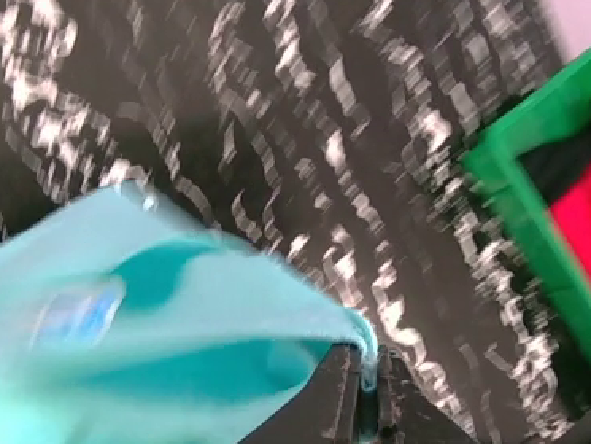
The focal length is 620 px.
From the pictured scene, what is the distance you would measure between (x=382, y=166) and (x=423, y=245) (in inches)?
3.39

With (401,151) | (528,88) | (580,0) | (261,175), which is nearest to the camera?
(261,175)

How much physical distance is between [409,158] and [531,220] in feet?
0.451

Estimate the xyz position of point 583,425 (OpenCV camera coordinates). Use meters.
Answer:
(0.312, 0.220, 0.622)

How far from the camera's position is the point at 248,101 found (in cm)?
55.2

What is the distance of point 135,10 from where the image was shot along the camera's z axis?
53.1cm

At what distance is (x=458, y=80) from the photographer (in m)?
0.668

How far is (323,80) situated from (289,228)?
5.92 inches

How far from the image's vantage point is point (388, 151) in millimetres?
603

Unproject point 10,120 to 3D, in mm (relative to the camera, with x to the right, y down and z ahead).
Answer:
(-197, -70, 468)

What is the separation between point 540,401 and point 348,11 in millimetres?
441

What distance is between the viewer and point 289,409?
96mm

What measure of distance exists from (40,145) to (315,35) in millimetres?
266

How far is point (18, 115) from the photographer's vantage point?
47.1 cm

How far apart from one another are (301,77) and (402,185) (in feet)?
0.453

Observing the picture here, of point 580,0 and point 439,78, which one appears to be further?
point 580,0

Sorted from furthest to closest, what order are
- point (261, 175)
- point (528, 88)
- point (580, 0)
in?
point (580, 0), point (528, 88), point (261, 175)

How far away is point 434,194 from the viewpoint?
0.614 m

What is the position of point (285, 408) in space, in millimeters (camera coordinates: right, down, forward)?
(-2, 29, 97)

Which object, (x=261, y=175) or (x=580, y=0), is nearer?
(x=261, y=175)

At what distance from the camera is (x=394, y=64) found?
2.080 feet

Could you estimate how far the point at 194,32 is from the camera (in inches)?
21.55

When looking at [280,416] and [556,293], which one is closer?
[280,416]
